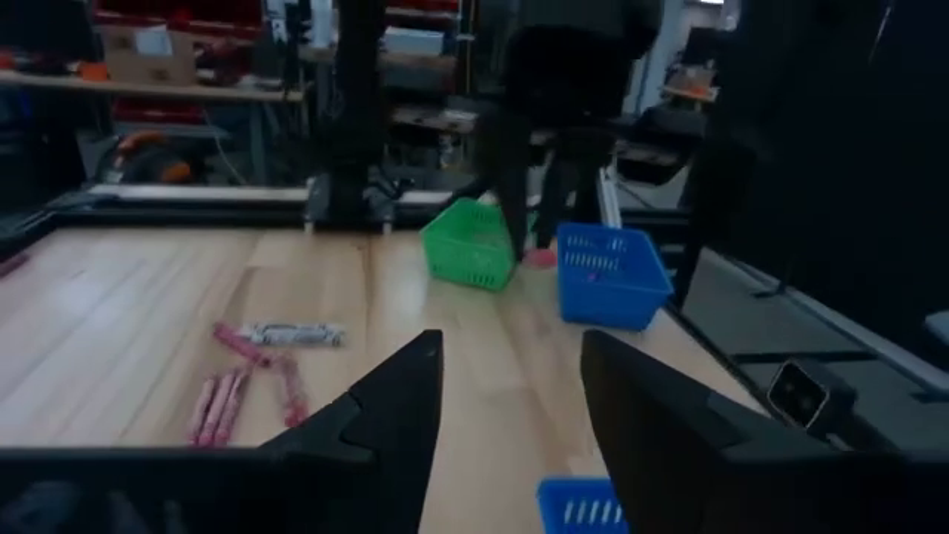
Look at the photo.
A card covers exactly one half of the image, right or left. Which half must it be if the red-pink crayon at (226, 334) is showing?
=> right
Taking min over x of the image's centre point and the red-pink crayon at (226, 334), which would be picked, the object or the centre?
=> the object
